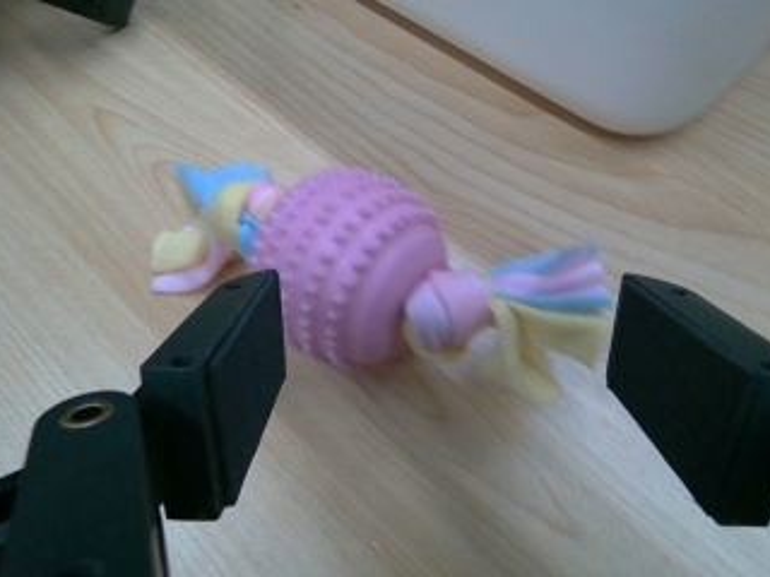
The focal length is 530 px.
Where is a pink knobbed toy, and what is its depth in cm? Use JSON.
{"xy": [342, 232], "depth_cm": 12.9}
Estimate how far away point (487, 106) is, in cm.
22.5
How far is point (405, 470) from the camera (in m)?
0.155
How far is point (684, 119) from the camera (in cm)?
19.9
